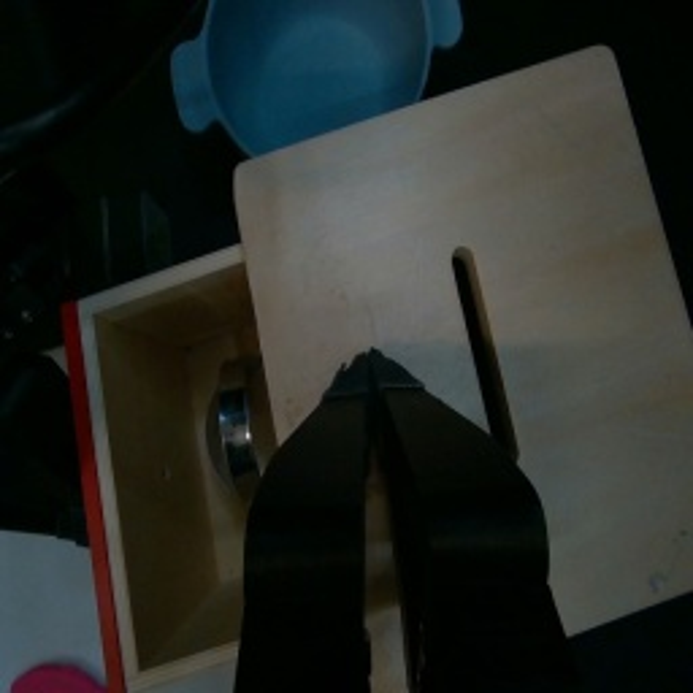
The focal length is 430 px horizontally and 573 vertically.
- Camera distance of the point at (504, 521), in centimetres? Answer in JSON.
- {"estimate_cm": 7.2}
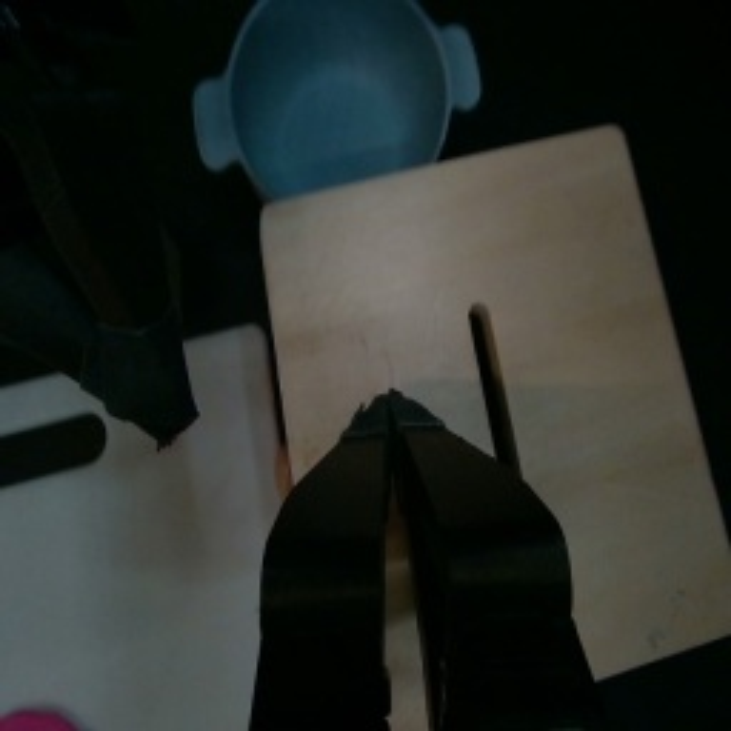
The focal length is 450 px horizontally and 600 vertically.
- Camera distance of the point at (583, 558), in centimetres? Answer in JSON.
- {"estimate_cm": 14.1}
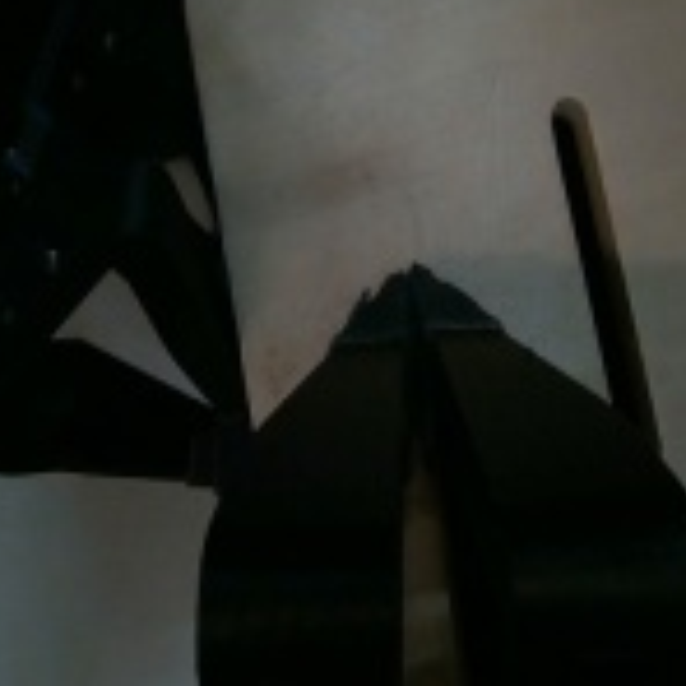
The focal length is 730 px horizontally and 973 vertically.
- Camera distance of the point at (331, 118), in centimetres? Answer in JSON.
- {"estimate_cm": 13.8}
